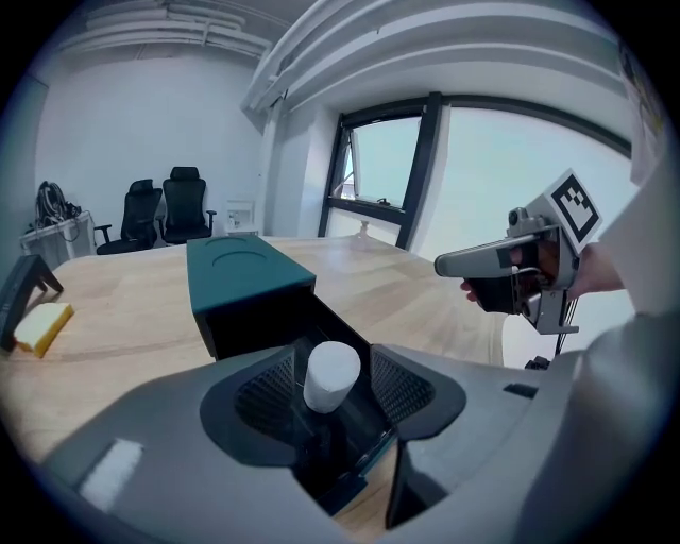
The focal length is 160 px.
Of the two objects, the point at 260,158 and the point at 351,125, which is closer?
the point at 351,125

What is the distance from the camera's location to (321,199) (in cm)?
157.1

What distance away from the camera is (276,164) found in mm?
1827

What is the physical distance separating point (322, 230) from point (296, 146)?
0.950 m

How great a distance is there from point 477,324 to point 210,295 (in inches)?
18.94

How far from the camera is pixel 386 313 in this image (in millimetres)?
282

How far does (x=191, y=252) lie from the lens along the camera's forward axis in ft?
0.692

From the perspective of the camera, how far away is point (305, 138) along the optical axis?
4.169ft

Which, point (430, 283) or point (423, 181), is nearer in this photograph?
point (430, 283)

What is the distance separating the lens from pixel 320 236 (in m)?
1.751

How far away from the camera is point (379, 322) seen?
0.258 metres

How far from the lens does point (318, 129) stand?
46.74 inches

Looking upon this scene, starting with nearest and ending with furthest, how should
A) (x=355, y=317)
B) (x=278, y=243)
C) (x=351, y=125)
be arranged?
(x=355, y=317) → (x=278, y=243) → (x=351, y=125)

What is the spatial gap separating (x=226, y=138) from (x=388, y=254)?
2.432 meters

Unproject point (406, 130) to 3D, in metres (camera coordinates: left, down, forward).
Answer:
(-0.534, -1.103, 0.971)

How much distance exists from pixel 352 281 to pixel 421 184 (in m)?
0.889

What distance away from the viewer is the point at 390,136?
1102 mm

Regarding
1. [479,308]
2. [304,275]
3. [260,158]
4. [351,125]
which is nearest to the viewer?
[304,275]

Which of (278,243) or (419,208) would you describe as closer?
(278,243)

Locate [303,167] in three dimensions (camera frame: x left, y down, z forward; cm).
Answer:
(33.4, -96.9, 134.9)

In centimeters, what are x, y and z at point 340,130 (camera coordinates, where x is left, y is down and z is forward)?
(-1.8, -136.8, 127.7)

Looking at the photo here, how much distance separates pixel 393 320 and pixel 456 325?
5.73 inches

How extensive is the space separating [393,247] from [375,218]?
1.608 ft
